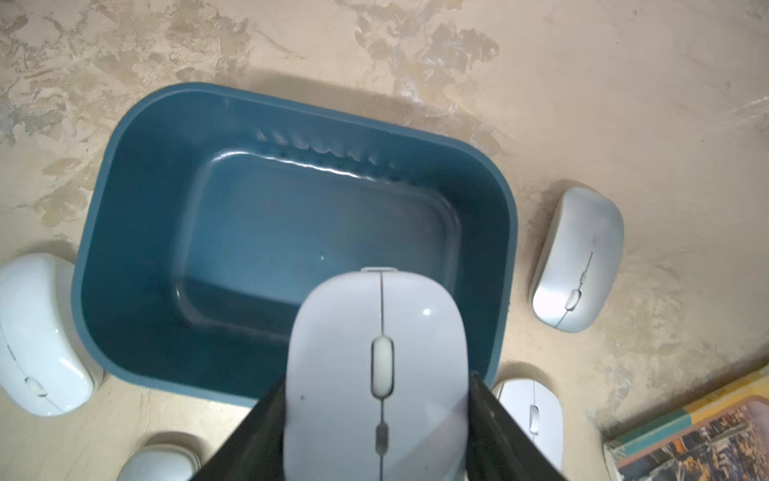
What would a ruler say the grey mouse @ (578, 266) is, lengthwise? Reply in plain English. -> It's 109mm long.
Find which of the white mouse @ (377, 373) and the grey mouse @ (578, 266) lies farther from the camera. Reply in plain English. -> The grey mouse, it's more distant.
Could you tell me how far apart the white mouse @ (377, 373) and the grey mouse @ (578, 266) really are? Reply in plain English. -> Around 207mm.
